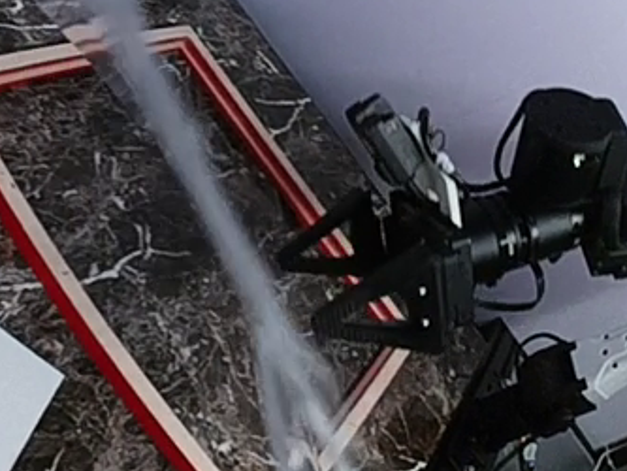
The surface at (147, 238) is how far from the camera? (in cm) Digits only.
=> 53.0
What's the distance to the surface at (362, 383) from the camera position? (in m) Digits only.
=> 0.616
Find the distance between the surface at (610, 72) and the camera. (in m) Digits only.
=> 0.730
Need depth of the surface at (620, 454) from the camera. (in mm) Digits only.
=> 878
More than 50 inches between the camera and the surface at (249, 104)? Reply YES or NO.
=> NO
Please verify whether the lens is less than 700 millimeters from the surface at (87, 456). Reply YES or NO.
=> YES
